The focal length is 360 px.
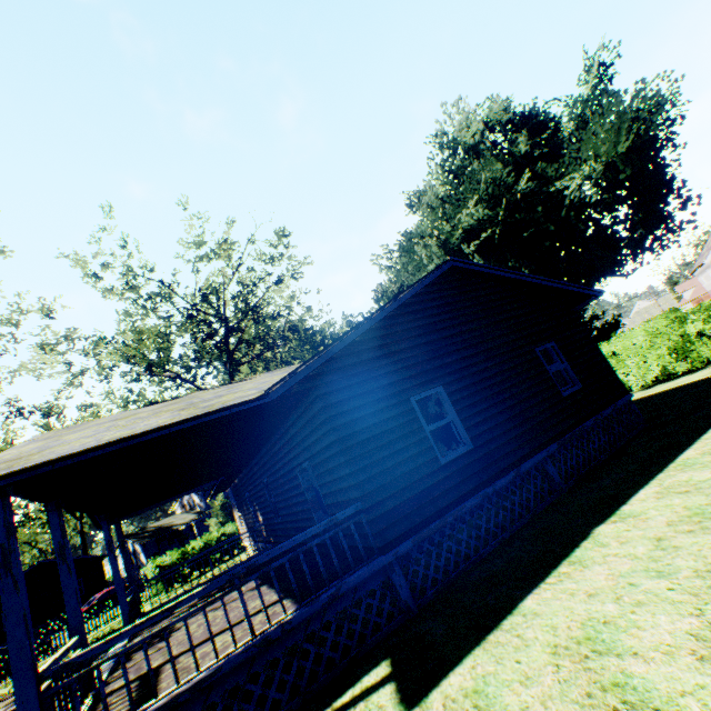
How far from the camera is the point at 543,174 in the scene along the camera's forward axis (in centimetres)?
2944

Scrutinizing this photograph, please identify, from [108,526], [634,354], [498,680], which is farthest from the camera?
[634,354]

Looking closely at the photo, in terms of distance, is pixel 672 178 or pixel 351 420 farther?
pixel 672 178

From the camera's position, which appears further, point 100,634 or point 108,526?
point 100,634

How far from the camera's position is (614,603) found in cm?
434

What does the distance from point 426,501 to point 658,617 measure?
3.86 meters

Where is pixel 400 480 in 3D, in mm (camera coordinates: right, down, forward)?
(914, 2539, 7223)

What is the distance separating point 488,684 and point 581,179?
30.9m

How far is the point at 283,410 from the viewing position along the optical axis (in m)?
8.23

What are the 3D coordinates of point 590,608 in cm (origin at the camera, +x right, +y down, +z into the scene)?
(295, 317, 446)

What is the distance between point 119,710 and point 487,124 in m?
40.7

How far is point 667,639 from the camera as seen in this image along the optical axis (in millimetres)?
3541

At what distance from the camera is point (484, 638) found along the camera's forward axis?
4.80 meters

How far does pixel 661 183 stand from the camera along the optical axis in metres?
26.8

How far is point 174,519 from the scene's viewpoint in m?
55.6

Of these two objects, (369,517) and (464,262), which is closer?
(369,517)

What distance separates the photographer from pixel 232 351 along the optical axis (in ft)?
95.6

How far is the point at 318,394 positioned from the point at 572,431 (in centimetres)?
726

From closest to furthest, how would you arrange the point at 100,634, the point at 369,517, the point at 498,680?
the point at 498,680, the point at 369,517, the point at 100,634

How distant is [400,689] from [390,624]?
1.57 metres

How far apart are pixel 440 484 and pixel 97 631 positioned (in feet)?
87.1

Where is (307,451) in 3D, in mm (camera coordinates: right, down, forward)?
(-1172, 2331, 8625)

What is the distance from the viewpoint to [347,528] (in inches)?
301
